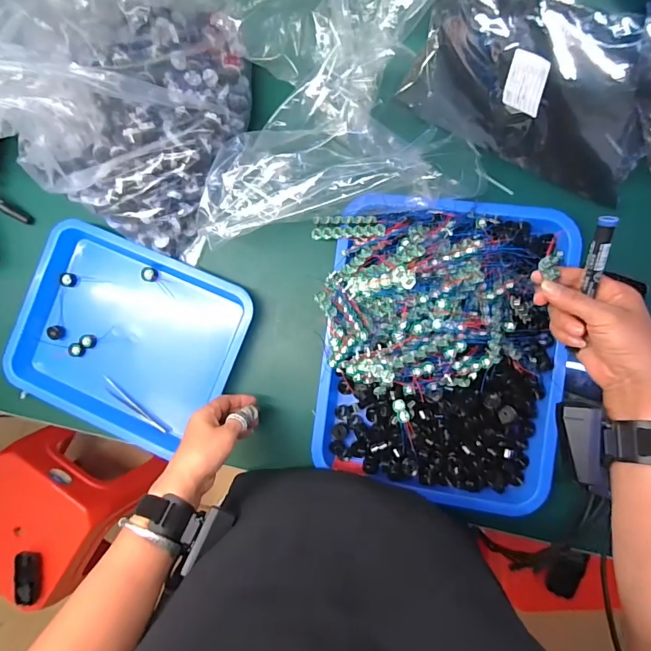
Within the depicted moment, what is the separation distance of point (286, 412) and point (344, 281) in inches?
8.53

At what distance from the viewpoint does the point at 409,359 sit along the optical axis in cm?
47.7

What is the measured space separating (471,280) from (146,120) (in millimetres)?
451

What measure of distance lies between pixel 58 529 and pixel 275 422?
794 millimetres

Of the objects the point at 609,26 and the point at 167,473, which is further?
the point at 609,26

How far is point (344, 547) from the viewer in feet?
1.016

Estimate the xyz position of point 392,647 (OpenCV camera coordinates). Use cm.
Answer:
(3.5, 17.1, 22.0)

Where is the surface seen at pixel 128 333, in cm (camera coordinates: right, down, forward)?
(-29.3, 1.2, 61.5)

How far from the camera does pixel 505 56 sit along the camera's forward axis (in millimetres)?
523

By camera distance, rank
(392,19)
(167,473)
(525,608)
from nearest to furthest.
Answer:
1. (167,473)
2. (392,19)
3. (525,608)

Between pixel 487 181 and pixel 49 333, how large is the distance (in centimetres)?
65.5

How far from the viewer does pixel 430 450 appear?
1.707 feet

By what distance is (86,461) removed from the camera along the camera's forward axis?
4.692 feet

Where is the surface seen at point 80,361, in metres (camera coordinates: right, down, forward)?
(-0.371, 0.055, 0.627)

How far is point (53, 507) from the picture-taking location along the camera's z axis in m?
1.004

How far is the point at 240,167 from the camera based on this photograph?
521mm

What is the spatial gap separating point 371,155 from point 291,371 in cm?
31.7

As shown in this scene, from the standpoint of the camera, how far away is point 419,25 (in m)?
0.555

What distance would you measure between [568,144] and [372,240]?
269 millimetres

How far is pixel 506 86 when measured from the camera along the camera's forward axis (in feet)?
1.698

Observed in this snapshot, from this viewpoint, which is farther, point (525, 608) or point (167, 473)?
point (525, 608)

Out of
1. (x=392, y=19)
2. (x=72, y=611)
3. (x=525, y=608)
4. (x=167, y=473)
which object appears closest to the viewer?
(x=72, y=611)

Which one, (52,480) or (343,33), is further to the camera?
(52,480)
